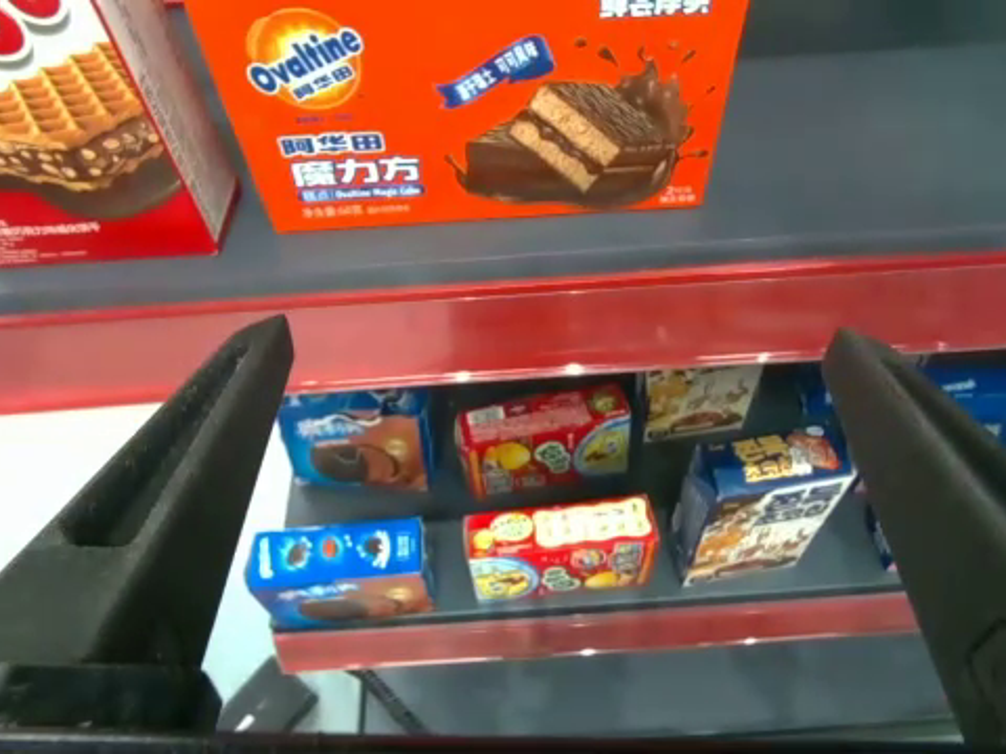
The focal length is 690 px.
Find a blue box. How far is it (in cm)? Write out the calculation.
Location: (338, 574)
Edge pixels: (248, 583), (426, 567)
Span in pixels = √((426 - 248)² + (583 - 567)²) = 179 px
Real span ≈ 14.0 cm
Depth = focal length · real span / span in pixels = 690 · 14.0 / 179 = 54.0 cm
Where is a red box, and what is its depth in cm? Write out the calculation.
Location: (566, 547)
Edge pixels: (469, 559), (656, 538)
Span in pixels = √((656 - 469)² + (559 - 538)²) = 188 px
Real span ≈ 15.1 cm
Depth = focal length · real span / span in pixels = 690 · 15.1 / 188 = 55.4 cm
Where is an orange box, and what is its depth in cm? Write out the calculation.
Location: (430, 112)
Edge pixels: (231, 115), (722, 115)
Span in pixels = 722 - 231 = 491 px
Real span ≈ 17.8 cm
Depth = focal length · real span / span in pixels = 690 · 17.8 / 491 = 25.0 cm
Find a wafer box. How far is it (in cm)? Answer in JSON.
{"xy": [38, 124], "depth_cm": 23.5}
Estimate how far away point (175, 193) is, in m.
0.261
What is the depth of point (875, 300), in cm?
26.8
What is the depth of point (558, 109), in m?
0.249
